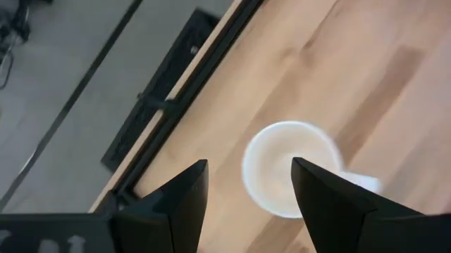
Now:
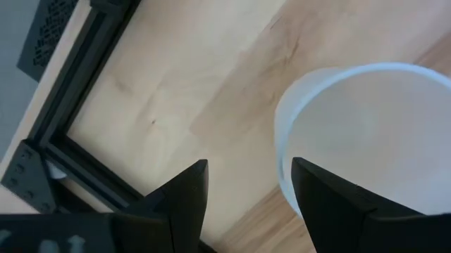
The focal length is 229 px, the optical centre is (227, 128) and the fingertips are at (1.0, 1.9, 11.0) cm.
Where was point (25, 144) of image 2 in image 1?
[110, 192]
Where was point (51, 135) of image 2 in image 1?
[125, 187]
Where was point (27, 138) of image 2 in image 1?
[112, 189]
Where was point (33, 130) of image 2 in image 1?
[116, 184]
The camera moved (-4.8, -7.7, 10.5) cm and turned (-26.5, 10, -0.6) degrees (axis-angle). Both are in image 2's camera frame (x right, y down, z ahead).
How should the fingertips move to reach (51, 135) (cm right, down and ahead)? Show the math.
In image 1: (125, 187)
Lens distortion: small
Corrected for the turn = (125, 187) rotated by (26.5, -10, 0.6) degrees = (73, 78)
Parallax in y = 78 - 135 = -57 px
Pixels from centre = 78 - 128 = -50 px
Depth = (focal length * move down - pixels from centre * move ahead) / parallax = (229 * (-7.7) - (-50) * 10.5) / (-57) = (-1763.3 - (-525)) / (-57) = -1238.3 / (-57) = 21.7 cm
Right of the camera ~ -16.9 cm
Down from the camera ~ 0.6 cm
From the fingertips = (right, down, depth) - fingertips = (-16.9, 0.6, 21.7) - (1.0, 1.9, 11.0) = (-17.9, -1.3, 10.7) cm
If I closed now, would that point be between the fingertips? no
